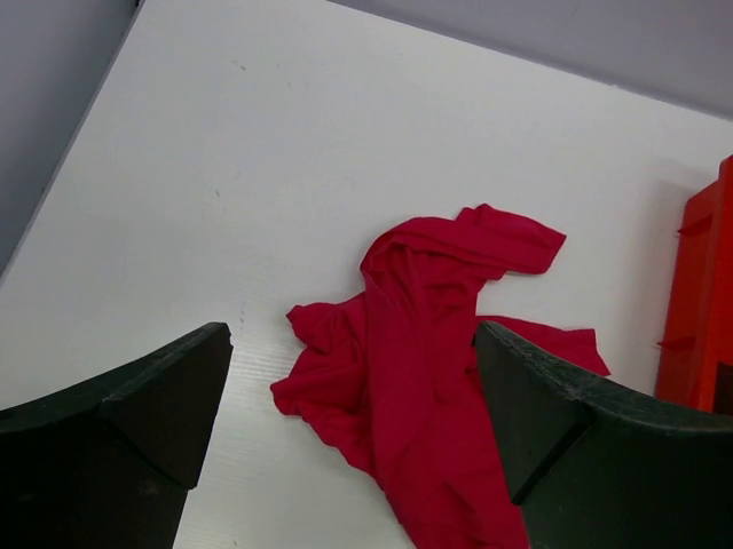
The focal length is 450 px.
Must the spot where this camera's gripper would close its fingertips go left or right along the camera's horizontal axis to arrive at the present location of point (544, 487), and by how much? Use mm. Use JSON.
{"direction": "right", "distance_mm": 43}

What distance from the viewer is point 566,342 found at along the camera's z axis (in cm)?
44.6

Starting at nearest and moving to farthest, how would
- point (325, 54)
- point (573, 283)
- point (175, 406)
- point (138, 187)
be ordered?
1. point (175, 406)
2. point (138, 187)
3. point (573, 283)
4. point (325, 54)

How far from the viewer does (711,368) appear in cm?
38.8

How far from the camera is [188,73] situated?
0.49 metres

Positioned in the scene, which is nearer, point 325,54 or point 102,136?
point 102,136

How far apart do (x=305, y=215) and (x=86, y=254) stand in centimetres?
20.7

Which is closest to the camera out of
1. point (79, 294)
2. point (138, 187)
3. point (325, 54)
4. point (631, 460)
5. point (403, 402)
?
point (631, 460)

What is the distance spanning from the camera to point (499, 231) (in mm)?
472

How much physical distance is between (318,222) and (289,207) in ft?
0.11

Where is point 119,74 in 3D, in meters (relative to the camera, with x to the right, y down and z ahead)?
(-0.267, -0.221, 0.474)

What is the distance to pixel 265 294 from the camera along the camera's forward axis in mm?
426

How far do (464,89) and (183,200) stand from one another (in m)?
0.35

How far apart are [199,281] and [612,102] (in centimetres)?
54.7

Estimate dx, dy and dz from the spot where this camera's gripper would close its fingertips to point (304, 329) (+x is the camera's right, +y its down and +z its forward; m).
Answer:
(-0.051, 0.026, 0.239)

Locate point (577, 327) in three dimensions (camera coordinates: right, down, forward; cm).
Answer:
(21.7, 4.9, 46.5)

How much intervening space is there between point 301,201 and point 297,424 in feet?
0.72

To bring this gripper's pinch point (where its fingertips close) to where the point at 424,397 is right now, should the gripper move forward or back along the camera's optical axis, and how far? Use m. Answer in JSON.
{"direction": "forward", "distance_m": 0.226}

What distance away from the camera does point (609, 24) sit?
51.5 cm

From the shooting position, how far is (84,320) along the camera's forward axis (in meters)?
0.39

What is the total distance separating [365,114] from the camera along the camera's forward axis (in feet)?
1.66

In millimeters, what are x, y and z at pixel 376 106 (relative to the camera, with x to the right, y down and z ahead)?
(7, -200, 513)

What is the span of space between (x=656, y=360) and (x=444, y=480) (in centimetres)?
26.7

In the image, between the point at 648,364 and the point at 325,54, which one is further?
the point at 325,54

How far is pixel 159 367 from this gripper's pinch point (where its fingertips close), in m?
0.06

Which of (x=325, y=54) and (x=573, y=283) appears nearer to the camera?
(x=573, y=283)

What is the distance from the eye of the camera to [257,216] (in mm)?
449
